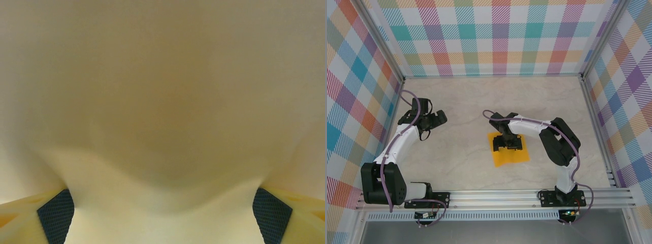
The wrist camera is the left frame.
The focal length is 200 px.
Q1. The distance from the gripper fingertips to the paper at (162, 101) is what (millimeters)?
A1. 49 mm

